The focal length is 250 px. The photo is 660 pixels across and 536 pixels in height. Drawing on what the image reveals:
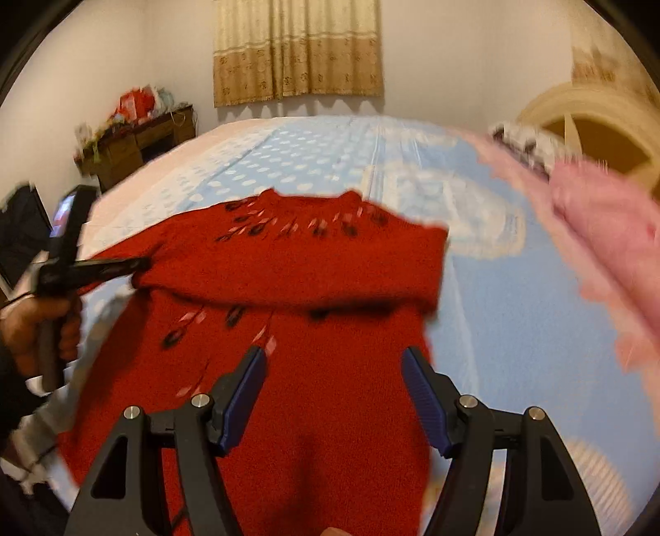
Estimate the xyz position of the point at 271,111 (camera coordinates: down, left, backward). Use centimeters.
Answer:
(-158.3, 55.7, -188.5)

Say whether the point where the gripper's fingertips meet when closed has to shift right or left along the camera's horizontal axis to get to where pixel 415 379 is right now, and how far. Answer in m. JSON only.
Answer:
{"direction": "right", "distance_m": 0.033}

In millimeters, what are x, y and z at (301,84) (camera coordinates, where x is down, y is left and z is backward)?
(-1658, 254, -1610)

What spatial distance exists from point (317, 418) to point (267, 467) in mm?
52

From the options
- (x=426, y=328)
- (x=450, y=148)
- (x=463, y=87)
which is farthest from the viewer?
(x=463, y=87)

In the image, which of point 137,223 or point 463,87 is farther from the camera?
point 463,87

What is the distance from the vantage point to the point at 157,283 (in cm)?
25.3

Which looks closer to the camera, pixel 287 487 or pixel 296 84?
pixel 287 487

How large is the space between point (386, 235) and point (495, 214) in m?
0.249

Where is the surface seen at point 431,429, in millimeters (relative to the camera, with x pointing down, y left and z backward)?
(51, -35, -73)

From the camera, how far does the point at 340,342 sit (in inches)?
8.15

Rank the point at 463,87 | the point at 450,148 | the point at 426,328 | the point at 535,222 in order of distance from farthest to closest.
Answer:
1. the point at 463,87
2. the point at 450,148
3. the point at 535,222
4. the point at 426,328

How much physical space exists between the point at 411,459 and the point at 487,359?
10.6cm

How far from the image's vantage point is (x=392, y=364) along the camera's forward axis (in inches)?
7.16

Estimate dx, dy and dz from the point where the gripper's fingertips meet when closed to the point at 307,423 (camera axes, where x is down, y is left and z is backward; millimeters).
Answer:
(62, 18, -29)

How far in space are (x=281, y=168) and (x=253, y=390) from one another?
551mm

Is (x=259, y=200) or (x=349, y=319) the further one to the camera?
(x=259, y=200)

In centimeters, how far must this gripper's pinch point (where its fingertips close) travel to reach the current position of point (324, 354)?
7.4

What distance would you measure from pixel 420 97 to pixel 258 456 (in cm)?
234.0

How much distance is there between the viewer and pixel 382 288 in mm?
227

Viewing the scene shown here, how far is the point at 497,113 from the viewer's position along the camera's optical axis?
52.91 inches

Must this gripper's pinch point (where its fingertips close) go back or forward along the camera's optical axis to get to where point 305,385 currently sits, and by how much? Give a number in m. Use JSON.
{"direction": "forward", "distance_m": 0.052}

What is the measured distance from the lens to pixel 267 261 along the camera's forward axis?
290mm

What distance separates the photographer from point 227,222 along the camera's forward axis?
37.1cm

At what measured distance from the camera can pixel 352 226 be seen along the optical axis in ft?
1.126

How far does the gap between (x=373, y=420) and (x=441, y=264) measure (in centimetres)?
18.9

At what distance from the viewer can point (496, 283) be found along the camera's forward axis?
25.4cm
